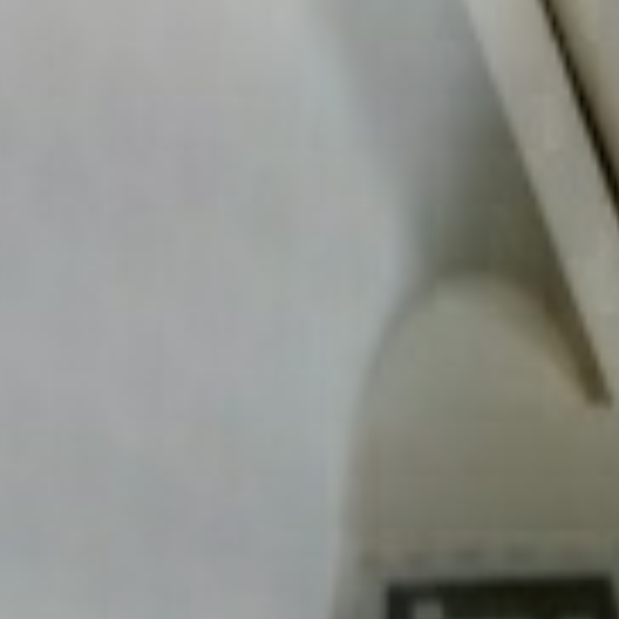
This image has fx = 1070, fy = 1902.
Question: What's the z-distance of the spot at (91, 601) from the camera? (Unit: m)
Answer: about 0.148 meters

Question: What distance separates the spot at (329, 493) from the camera? (Unit: m)
Answer: about 0.145 meters

Question: What's the range from the camera to the spot at (241, 486)? (Unit: m)
Answer: about 0.145 meters

